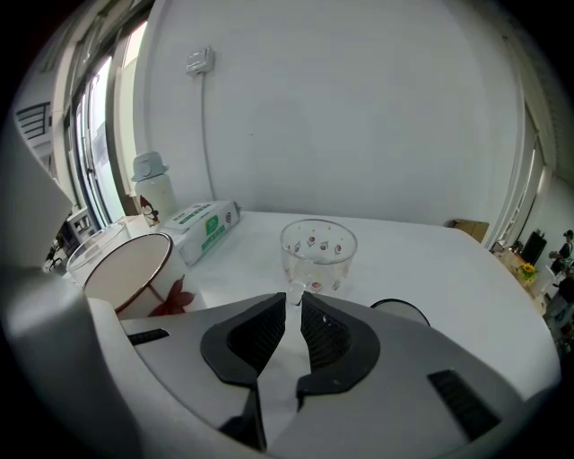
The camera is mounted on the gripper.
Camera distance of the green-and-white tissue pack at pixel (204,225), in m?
0.189
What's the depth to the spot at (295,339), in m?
0.105
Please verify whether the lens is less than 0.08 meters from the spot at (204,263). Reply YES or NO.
NO
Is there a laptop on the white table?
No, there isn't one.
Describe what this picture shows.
A gripper with black fingers reaches over a white table holding a clear patterned bowl, a white cup with a red leaf-like design, a green-and-white pack and a bottle, with a white wall behind and windows to the left.
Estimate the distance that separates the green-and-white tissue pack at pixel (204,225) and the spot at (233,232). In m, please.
0.075
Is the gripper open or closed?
The gripper looks nearly closed, with only a narrow gap between its black fingers.
